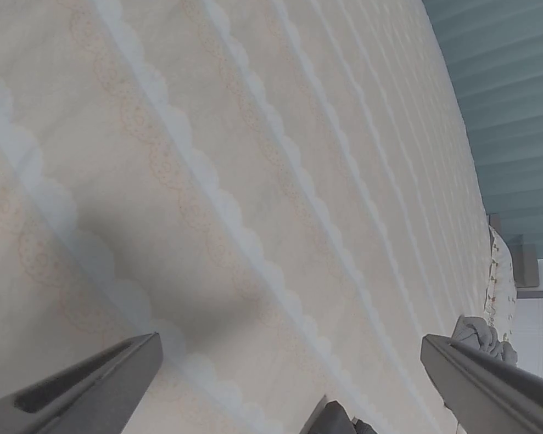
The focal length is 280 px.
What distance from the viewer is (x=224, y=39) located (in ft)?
0.584

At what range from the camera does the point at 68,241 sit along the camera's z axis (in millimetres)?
113

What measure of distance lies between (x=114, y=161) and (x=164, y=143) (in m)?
0.029

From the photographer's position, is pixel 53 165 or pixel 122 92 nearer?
pixel 53 165

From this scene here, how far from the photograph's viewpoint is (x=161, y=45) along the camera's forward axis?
146 millimetres

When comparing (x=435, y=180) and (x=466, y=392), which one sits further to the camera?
(x=435, y=180)

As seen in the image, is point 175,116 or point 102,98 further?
point 175,116

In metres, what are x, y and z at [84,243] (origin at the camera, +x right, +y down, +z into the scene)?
(-0.085, 0.013, 0.117)

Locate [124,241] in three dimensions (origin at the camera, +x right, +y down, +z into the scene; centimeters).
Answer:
(-7.1, 1.2, 13.1)

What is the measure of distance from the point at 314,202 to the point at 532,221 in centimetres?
182.7

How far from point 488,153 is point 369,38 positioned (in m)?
1.360

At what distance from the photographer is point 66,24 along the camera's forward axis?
10.9 cm

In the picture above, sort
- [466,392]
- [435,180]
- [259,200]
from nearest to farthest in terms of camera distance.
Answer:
[466,392], [259,200], [435,180]

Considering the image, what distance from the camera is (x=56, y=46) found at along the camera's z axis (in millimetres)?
107

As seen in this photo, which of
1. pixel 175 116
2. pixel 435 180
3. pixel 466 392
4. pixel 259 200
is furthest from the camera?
pixel 435 180

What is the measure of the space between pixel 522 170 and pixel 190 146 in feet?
5.688

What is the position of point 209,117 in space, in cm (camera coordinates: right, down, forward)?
(-3.9, -6.1, 16.8)

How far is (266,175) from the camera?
7.76 inches

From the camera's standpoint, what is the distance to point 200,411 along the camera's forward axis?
0.480 ft

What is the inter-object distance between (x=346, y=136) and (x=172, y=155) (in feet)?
0.613

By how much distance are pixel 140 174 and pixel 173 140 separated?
0.091 feet

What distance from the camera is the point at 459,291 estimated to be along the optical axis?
0.600 meters

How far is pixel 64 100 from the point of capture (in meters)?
0.112
